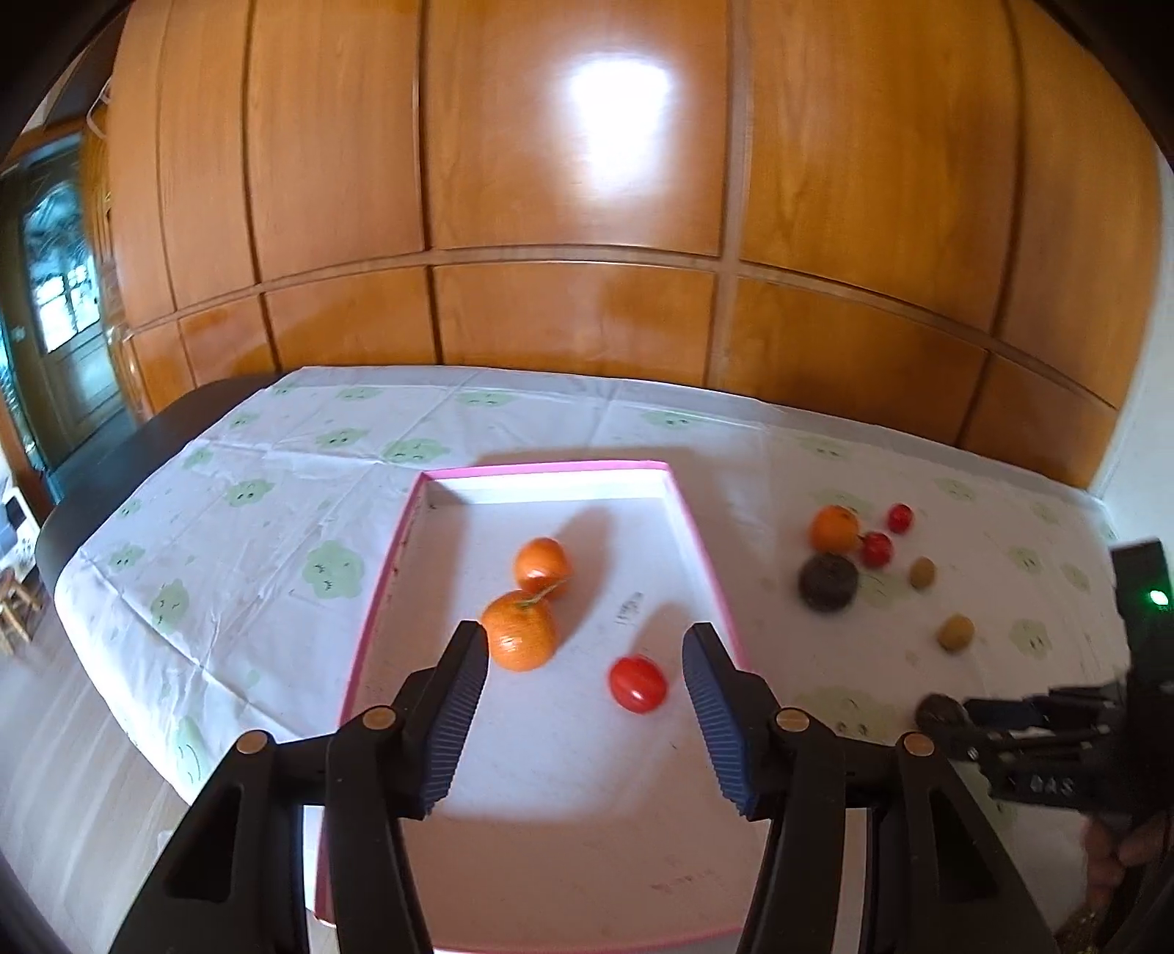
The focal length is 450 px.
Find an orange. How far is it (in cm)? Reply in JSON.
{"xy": [519, 624], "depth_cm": 20.8}
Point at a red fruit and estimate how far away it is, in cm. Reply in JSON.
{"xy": [899, 521], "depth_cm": 31.8}
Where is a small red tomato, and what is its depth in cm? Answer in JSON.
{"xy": [637, 684], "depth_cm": 19.7}
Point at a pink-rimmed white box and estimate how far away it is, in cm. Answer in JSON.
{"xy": [585, 826], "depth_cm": 16.0}
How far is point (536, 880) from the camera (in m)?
0.139
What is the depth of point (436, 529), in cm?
31.0
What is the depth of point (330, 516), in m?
0.327
